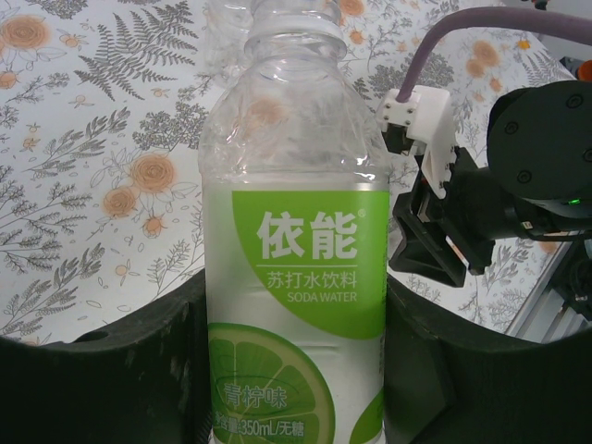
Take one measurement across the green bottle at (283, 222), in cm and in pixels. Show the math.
Physical size: about 5.1 cm
Opposite edges: (203, 222), (387, 222)
Size in the image = 387 - 203 = 184 px
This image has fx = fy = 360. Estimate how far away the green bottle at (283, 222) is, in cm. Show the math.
Distance from the camera = focal length * physical size / size in the image = 360 * 5.1 / 184 = 10.0 cm
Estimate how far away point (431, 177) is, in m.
0.253
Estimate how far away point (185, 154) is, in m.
0.369
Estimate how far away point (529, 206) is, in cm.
23.6
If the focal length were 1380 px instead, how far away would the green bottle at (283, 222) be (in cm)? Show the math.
Distance from the camera = focal length * physical size / size in the image = 1380 * 5.1 / 184 = 38.2 cm
